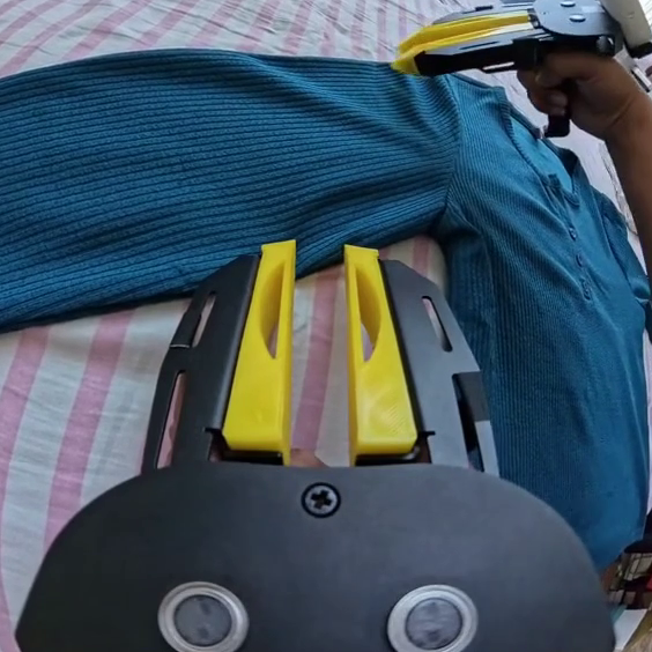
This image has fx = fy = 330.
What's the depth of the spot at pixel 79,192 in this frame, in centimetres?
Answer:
15.8 centimetres.
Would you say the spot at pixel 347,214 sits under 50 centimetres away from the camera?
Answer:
Yep.
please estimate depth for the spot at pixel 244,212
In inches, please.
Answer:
8.2 inches.
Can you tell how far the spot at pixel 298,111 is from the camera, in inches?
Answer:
9.4 inches.
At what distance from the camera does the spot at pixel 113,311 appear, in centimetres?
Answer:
17.3 centimetres.
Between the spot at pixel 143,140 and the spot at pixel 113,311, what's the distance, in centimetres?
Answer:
12.0 centimetres.
